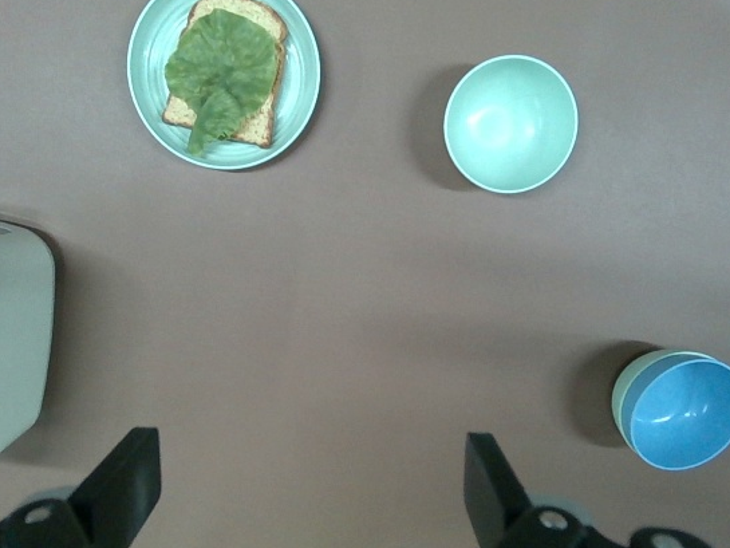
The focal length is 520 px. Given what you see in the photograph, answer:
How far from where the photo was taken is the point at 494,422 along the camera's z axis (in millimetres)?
636

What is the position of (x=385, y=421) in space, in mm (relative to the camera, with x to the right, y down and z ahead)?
(24, 177, 630)

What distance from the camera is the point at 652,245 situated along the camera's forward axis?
606mm

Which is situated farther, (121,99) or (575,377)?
(575,377)

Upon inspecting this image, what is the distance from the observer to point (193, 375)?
609mm

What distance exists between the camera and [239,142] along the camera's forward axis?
0.551m

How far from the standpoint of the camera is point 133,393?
0.610 m

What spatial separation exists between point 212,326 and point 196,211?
0.134 meters

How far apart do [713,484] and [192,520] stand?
2.142ft

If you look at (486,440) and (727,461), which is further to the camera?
(727,461)

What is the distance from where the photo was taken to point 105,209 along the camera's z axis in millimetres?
569

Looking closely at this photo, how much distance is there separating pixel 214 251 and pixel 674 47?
1.810 ft

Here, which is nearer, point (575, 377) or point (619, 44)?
point (619, 44)

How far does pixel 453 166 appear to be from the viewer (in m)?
0.579

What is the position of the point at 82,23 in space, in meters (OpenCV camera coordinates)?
(-0.300, -0.266, 0.531)

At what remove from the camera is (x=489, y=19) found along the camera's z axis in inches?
21.71

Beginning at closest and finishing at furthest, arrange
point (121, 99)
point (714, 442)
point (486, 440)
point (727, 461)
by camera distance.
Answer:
1. point (486, 440)
2. point (121, 99)
3. point (714, 442)
4. point (727, 461)

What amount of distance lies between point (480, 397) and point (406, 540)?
21.0 centimetres

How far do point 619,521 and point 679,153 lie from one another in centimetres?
45.6

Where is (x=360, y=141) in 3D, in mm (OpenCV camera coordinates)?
(-5, -146, 569)

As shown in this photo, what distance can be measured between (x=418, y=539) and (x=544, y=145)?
19.62 inches

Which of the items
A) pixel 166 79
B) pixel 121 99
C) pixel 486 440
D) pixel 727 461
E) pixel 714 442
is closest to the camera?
pixel 486 440

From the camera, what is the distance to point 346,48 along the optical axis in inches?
21.64
